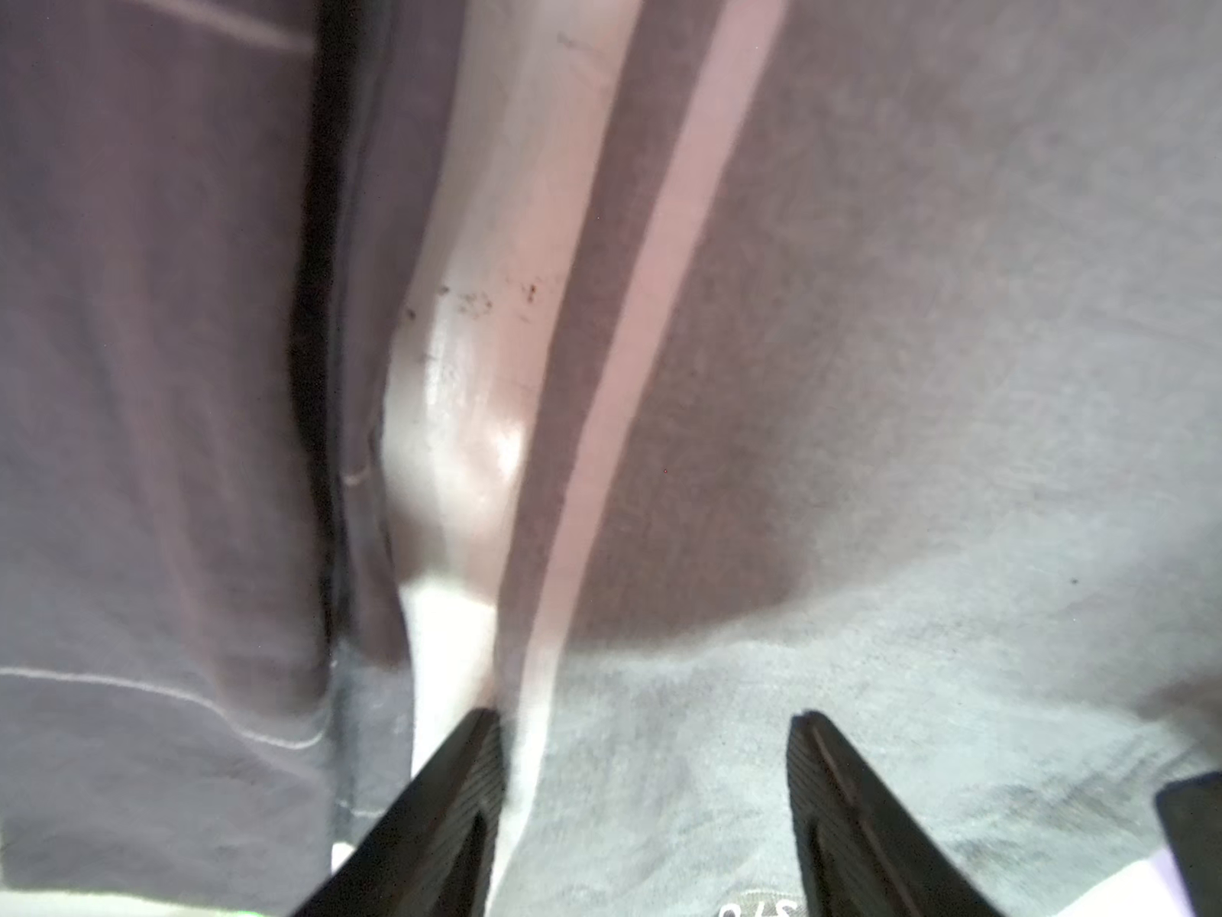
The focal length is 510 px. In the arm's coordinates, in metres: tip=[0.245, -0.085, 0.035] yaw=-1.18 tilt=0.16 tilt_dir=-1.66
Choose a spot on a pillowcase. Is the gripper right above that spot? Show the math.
Pillowcase: at (942, 397)
Where the gripper would land: (633, 675)
Gap right in the image ≈ 0.052 m
Gap up in the image ≈ 0.055 m
Image right, in the arm's axes = (cos(yaw), sin(yaw)) = (cos(-1.18), sin(-1.18)) = (0.381, -0.925)
Image up, in the arm's axes = (-sin(yaw), cos(yaw)) = (0.925, 0.381)
Move = gap right × image right + gap up × image up = 0.052 × (0.381, -0.925) + 0.055 × (0.925, 0.381) = (0.071, -0.027) m
Target = tip + move = (0.245, -0.085) + (0.071, -0.027) = (0.316, -0.112) m
Length of the move = √(0.071² + (-0.027)²) = 0.076 m
Lined up (within 0.02 m)? 0.076 ≥ 0.02, so no
